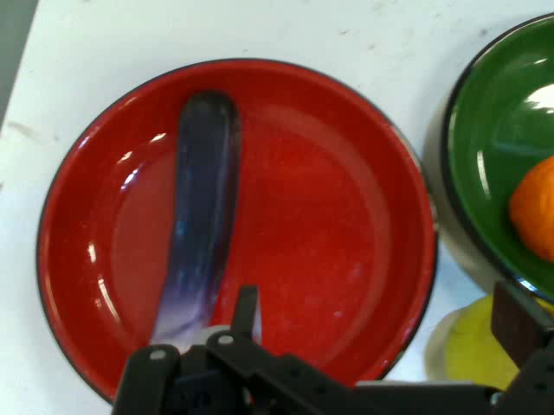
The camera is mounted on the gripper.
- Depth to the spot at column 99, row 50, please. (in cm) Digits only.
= 41.2
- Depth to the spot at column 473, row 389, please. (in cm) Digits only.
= 10.8
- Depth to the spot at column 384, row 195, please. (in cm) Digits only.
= 33.6
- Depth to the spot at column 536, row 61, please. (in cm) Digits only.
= 35.9
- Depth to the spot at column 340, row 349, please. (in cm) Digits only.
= 31.3
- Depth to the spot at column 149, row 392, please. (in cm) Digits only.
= 10.7
